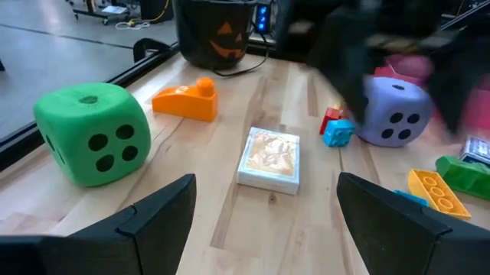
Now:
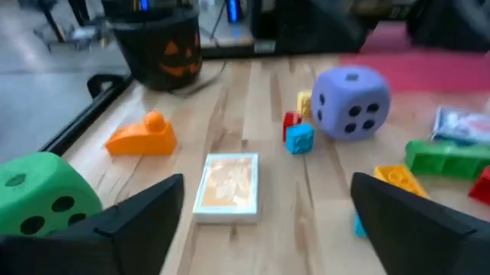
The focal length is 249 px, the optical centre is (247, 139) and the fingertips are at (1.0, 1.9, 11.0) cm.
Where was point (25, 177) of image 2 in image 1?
[97, 99]
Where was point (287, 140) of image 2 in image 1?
[325, 132]
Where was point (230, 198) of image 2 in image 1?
[274, 167]
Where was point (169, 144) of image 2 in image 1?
[212, 112]
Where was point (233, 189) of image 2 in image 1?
[276, 160]
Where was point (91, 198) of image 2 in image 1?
[146, 134]
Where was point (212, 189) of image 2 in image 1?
[256, 156]
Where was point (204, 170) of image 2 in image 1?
[248, 139]
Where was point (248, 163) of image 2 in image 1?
[290, 142]
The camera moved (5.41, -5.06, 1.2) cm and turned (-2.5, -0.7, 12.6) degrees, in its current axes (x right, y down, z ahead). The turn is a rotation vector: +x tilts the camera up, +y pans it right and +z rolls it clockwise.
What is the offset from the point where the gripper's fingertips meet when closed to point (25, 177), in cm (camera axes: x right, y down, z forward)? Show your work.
In image 1: (97, 99)
Lens distortion: small
Without the rotation = (97, 99) rotated by (2.5, 0.7, -12.6) degrees = (94, 122)
Disparity in x = 94 − 25 = 69 px
Pixels from centre = 94 − 247 = -153 px
Depth = (focal length × move right − pixels from centre × move ahead) ÷ disparity = (249 × 5.41 − (-153) × 1.2) ÷ 69 = (1347.09 − (-183.6)) ÷ 69 = 1530.69 ÷ 69 = 22.2 cm
Right of the camera ≈ -20.0 cm
Down from the camera ≈ 3.4 cm
Offset = (right, down, depth) − fingertips = (-20.0, 3.4, 22.2) − (1.0, 1.9, 11.0) = (-21.0, 1.5, 11.2) cm
Between the fingers? no
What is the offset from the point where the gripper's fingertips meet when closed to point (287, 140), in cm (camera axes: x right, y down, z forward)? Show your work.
In image 1: (325, 132)
Lens distortion: small
Without the rotation = (325, 132) rotated by (2.5, 0.7, -12.6) degrees = (324, 104)
Disparity in x = 324 − 287 = 37 px
Pixels from centre = 324 − 247 = 77 px
Depth = (focal length × move right − pixels from centre × move ahead) ÷ disparity = (249 × 5.41 − 77 × 1.2) ÷ 37 = (1347.09 − 92.4) ÷ 37 = 1254.69 ÷ 37 = 33.9 cm
Right of the camera = (x − centre x) × depth ÷ focal length = (287 − 247) × 33.9 ÷ 249 = 5.4 cm
Down from the camera = (y − centre y) × depth ÷ focal length = (140 − 139) × 33.9 ÷ 249 = 0.1 cm
Offset = (right, down, depth) − fingertips = (5.4, 0.1, 33.9) − (1.0, 1.9, 11.0) = (4.4, -1.8, 22.9) cm
Between the fingers? no
